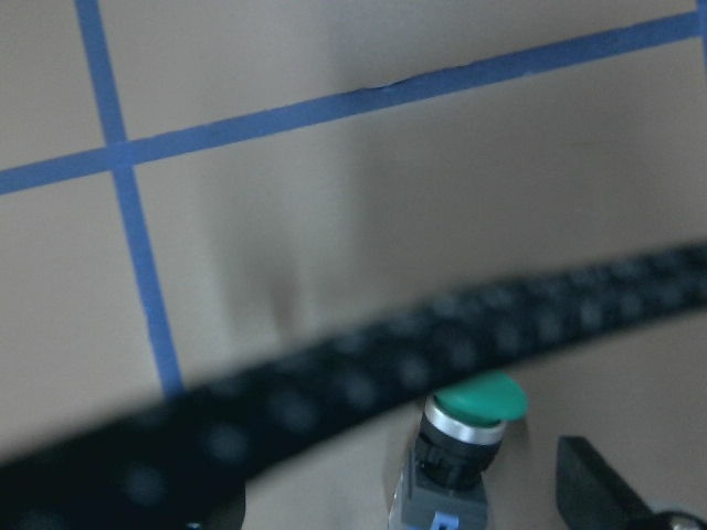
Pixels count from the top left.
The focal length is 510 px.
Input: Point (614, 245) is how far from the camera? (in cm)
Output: It's 21.5cm away.
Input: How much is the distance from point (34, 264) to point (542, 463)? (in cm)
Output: Best guess: 24.7cm.
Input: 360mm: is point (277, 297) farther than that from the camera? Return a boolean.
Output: false
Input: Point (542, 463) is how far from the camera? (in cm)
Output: Roughly 22.7cm.
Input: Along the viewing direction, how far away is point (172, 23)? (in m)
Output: Looks like 0.218m.
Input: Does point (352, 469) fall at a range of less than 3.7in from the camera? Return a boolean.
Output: false
